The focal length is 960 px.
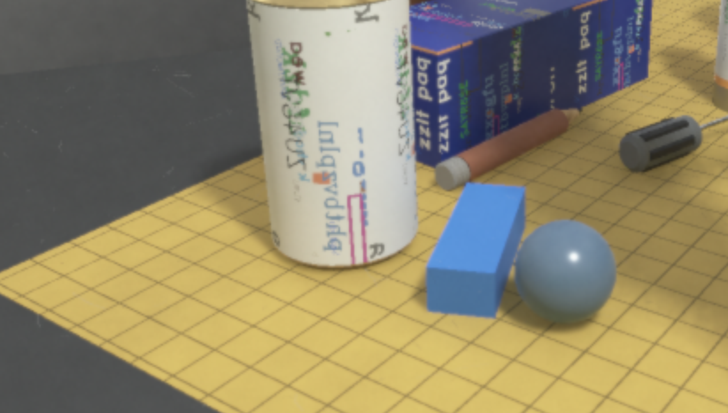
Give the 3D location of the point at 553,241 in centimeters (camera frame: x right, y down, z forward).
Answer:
(7.1, 1.3, 35.8)

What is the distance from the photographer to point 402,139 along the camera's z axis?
1.342ft

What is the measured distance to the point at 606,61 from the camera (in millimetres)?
584

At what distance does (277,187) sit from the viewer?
417mm

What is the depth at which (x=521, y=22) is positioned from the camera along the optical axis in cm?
51.9

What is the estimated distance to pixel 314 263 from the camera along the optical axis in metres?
0.421

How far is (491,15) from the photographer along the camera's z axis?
534 millimetres

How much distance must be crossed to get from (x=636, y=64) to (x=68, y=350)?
1.285 feet

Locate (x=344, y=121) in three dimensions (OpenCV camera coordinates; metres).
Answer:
(-0.008, -0.034, 0.390)

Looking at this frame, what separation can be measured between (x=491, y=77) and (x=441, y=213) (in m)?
0.092

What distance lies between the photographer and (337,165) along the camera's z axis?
0.398 meters

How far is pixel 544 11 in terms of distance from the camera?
0.536 metres

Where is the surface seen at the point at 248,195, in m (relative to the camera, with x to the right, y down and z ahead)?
(-0.057, -0.006, 0.498)

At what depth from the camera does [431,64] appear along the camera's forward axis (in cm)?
48.7
